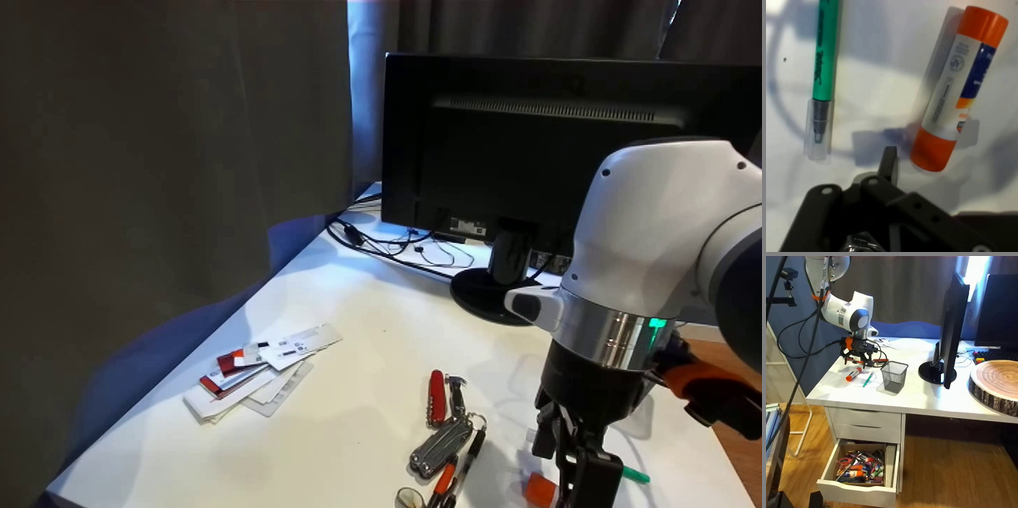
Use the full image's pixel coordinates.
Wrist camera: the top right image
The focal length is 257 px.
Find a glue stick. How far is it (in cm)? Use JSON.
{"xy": [952, 83], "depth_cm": 15.2}
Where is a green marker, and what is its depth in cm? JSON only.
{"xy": [825, 56], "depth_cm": 14.3}
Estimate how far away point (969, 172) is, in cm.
21.1
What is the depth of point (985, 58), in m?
0.148
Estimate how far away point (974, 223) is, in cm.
9.2
